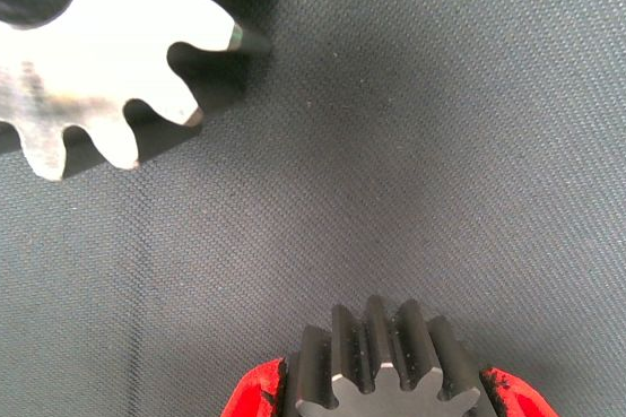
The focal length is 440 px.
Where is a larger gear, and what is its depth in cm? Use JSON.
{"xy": [390, 413], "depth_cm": 7.5}
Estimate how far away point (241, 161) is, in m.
0.085
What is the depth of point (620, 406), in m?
0.115
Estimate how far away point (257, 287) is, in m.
0.097
